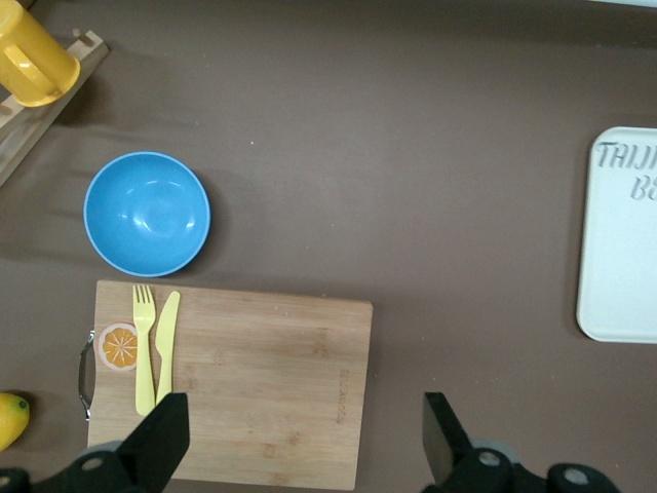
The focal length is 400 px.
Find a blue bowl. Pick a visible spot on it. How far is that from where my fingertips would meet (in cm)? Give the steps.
Where the fingertips would meet: pixel (306, 401), depth ~ 16.4 cm
Blue bowl: pixel (147, 205), depth ~ 46.4 cm
Forward = object depth - fingertip depth = 46.4 - 16.4 = 30.0 cm
Right of the fingertips ~ -20.6 cm
Down from the fingertips ~ -11.5 cm
Distance = sqrt(forward**2 + right**2 + down**2) = sqrt(30.0**2 + (-20.6)**2 + (-11.5)**2) = 38.2 cm
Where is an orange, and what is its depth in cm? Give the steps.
Location: (117, 343)
Opposite edges: (118, 323), (118, 370)
Apparent size = 370 - 323 = 47 px
True size ~ 5.7 cm
Depth = focal length * true size / apparent size = 400 * 5.7 / 47 = 48.5 cm
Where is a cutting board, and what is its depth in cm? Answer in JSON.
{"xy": [270, 367], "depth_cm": 48.0}
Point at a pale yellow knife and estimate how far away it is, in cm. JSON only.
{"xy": [165, 334], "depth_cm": 47.1}
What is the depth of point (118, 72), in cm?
47.1
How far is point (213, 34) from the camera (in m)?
0.47
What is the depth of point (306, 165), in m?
0.48
